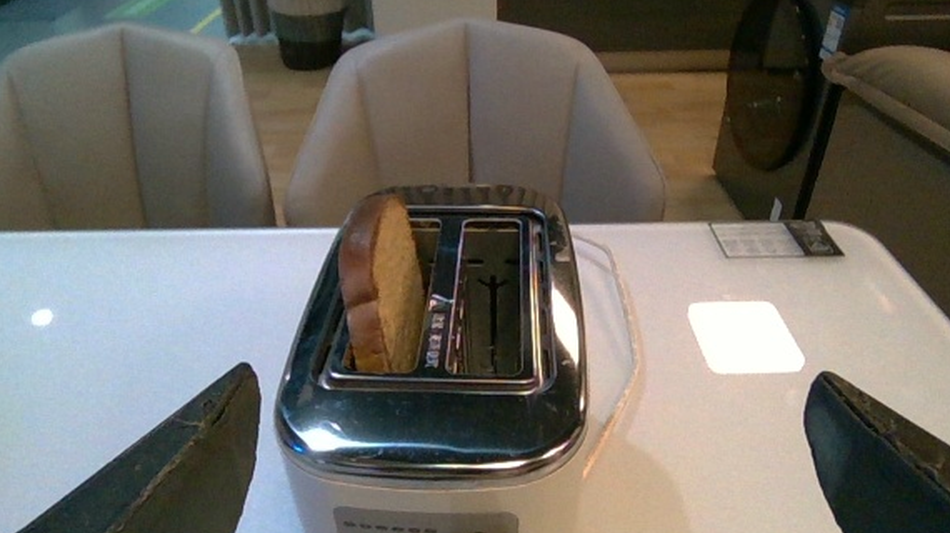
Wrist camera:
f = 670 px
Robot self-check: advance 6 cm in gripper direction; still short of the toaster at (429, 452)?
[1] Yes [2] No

[1] Yes

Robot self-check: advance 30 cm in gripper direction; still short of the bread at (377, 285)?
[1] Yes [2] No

[2] No

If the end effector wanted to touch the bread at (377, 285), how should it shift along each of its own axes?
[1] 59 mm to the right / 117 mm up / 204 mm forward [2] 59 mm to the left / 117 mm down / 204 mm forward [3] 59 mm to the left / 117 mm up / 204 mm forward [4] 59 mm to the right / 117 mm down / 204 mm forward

[2] 59 mm to the left / 117 mm down / 204 mm forward

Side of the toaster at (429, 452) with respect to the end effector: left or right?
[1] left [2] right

[1] left

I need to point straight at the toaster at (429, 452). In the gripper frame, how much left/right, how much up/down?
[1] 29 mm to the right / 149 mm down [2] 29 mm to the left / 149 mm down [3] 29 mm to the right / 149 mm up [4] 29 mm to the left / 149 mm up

[2] 29 mm to the left / 149 mm down

